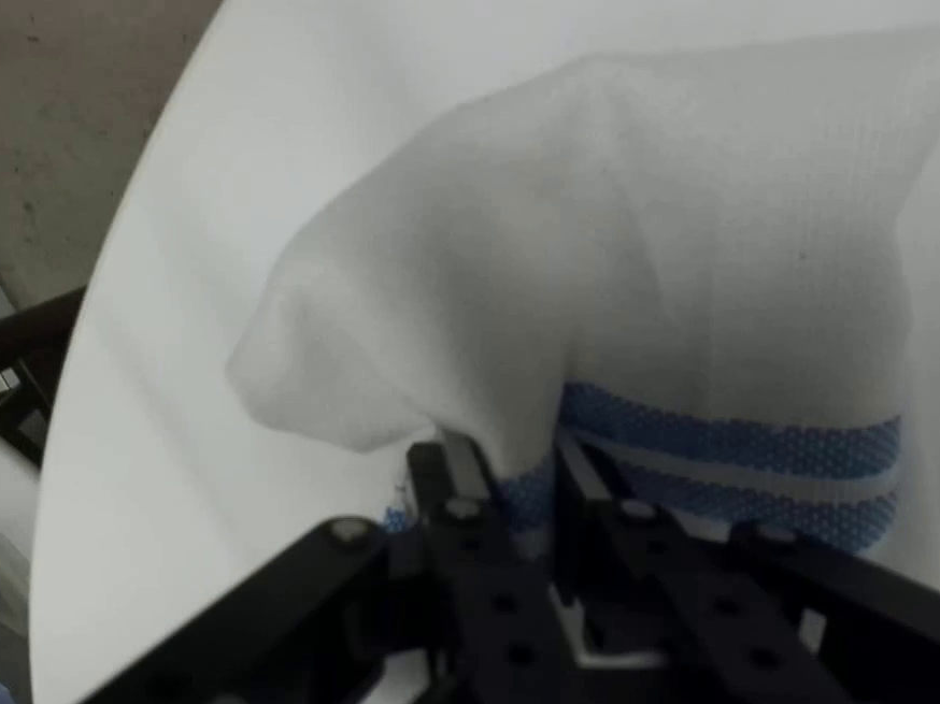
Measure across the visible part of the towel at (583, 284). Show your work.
True size ~ 11.8 cm
Opposite edges: (268, 279), (905, 290)
Apparent size = sqrt((905 - 268)**2 + (290 - 279)**2) = 637 px
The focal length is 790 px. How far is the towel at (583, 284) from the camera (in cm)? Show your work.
Depth = focal length * true size / apparent size = 790 * 11.8 / 637 = 14.6 cm
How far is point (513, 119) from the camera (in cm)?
14.9
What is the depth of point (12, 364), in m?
0.601
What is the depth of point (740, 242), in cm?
14.5
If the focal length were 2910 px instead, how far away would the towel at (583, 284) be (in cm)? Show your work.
Depth = focal length * true size / apparent size = 2910 * 11.8 / 637 = 53.9 cm
